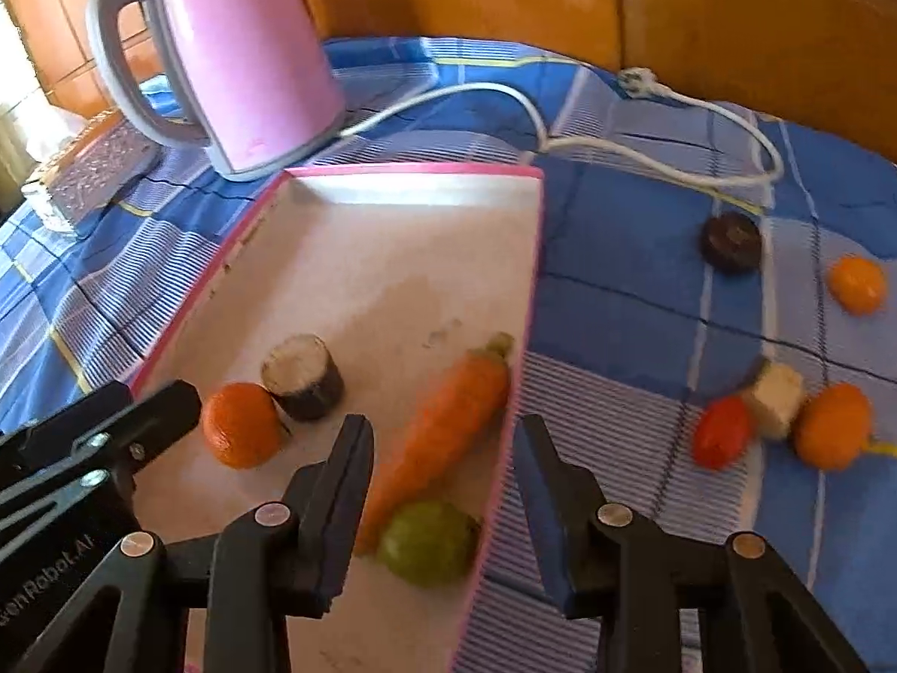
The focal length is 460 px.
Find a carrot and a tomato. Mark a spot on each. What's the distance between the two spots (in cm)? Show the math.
Carrot: at (462, 403), depth ≈ 17.3 cm
Tomato: at (725, 424), depth ≈ 15.5 cm
Offset across the image ≈ 10.5 cm
Depth offset = 17.3 - 15.5 = 1.8 cm
Total distance = √(offset across the image² + depth offset²) = √(10.5² + 1.8²) = 10.7 cm
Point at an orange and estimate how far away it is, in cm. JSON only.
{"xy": [241, 424], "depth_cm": 17.2}
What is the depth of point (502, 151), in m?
0.303
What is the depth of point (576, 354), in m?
0.213
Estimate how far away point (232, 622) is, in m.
0.049
